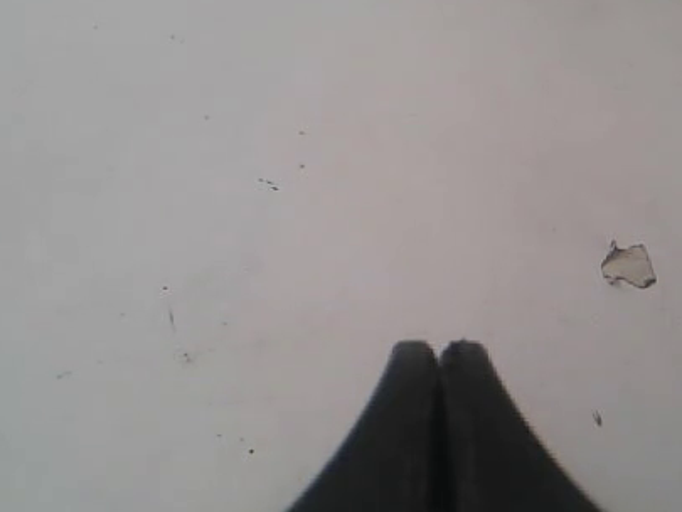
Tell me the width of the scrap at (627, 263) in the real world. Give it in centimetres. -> 1.9 centimetres
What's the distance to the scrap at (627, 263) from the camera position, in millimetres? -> 316 millimetres
